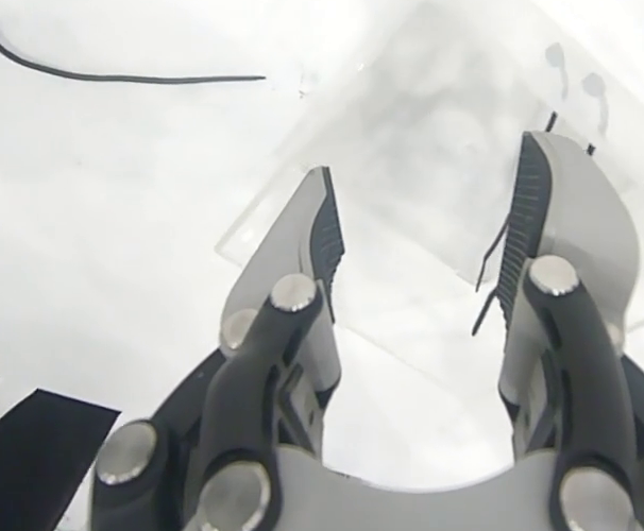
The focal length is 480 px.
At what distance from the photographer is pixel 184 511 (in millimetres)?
78

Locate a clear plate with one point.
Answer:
(441, 89)

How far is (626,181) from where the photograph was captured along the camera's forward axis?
0.124 metres

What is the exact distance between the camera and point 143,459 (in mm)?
80

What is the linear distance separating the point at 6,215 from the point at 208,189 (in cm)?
10.5

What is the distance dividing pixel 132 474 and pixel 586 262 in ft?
0.249

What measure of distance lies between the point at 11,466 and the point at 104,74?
0.866 m

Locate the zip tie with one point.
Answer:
(122,75)

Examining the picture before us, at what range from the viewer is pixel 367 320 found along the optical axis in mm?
220

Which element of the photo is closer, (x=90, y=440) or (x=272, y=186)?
(x=272, y=186)

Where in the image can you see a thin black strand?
[479, 320]

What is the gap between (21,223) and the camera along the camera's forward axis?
0.240 m

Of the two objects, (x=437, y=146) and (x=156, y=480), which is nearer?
(x=156, y=480)

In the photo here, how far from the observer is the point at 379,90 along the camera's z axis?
13.1 centimetres

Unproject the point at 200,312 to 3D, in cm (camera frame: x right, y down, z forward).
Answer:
(-5.5, 1.9, 25.6)

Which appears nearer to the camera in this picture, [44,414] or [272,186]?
[272,186]

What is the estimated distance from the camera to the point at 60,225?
233 mm

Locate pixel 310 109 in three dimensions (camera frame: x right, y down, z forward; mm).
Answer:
(-3, -49, 144)

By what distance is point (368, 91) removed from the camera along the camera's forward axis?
13.3 cm
